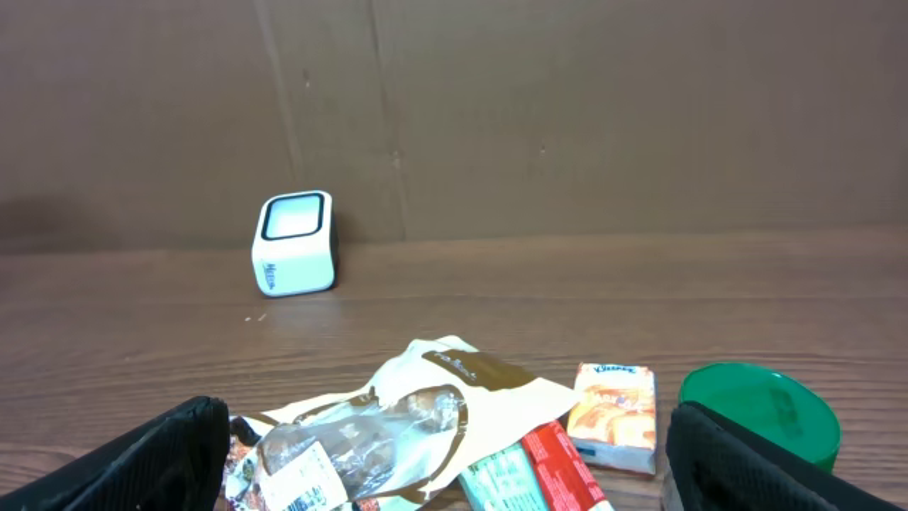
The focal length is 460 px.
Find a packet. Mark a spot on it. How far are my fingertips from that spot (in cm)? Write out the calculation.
Where the fingertips would meet: pixel (449, 422), depth ≈ 9.5 cm
Packet: pixel (613, 413), depth ≈ 29.5 cm
Forward = object depth − fingertip depth = 29.5 − 9.5 = 20.0 cm
Right of the fingertips ≈ 10.6 cm
Down from the fingertips ≈ 6.8 cm
Distance = √(forward² + right² + down²) = √(20.0² + 10.6² + 6.8²) = 23.6 cm
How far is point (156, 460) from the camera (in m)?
0.074
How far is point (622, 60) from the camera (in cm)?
52.0
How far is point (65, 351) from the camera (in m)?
0.480
